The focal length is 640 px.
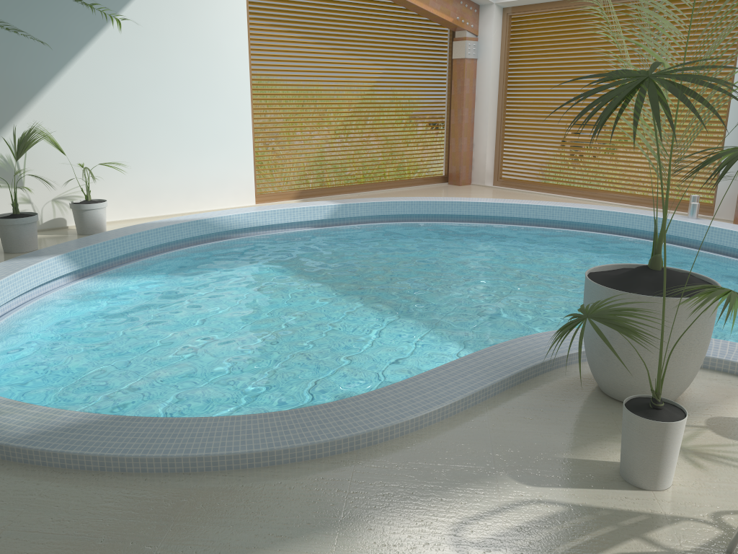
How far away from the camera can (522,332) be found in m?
5.14

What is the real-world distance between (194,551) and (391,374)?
7.33 ft

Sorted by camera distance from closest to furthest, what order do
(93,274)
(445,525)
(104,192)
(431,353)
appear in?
(445,525), (431,353), (93,274), (104,192)

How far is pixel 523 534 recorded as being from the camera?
2386 millimetres

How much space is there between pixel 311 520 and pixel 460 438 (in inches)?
35.5

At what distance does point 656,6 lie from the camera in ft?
8.35

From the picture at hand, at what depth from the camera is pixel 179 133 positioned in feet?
27.7

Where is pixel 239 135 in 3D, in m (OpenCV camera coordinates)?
(-1.82, -1.99, 8.99)

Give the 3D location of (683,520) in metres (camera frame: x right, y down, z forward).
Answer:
(1.21, 0.94, 2.46)

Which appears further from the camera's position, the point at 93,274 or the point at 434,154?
the point at 434,154

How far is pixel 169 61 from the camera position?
8.17m

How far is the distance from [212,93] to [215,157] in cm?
85

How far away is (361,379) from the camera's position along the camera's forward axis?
4.28 metres

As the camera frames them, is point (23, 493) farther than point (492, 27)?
No

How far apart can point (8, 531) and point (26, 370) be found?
2279 millimetres

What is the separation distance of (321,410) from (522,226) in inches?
267

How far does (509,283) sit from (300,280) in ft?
6.98

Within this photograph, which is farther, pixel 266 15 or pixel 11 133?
pixel 266 15

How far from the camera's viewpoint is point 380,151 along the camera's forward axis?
54.5ft

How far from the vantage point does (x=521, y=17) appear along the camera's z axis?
1085cm

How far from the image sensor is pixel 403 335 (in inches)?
200

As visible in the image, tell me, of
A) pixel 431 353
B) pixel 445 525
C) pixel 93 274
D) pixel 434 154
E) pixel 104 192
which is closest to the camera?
pixel 445 525

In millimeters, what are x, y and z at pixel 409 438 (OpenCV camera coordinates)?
(194, 769, 3051)
